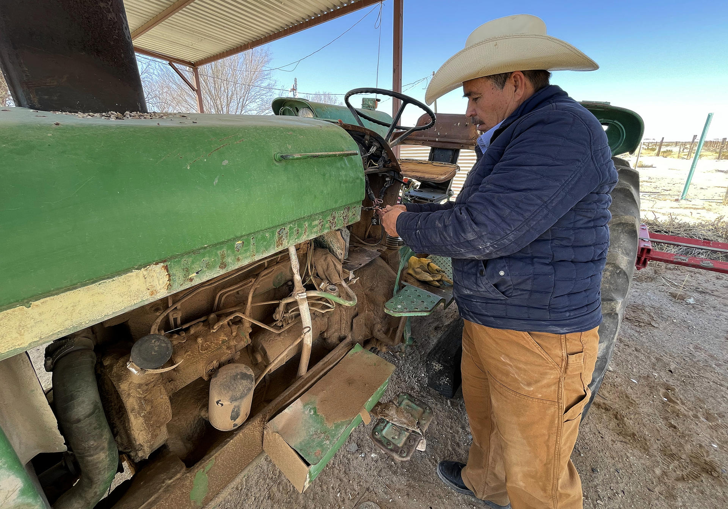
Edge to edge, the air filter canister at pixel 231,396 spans 10.5 cm.
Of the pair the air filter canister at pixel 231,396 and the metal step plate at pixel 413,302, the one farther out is the metal step plate.
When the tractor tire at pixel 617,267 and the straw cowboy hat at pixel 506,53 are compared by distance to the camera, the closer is the straw cowboy hat.
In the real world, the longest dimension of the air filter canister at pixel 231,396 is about 16.6 cm.
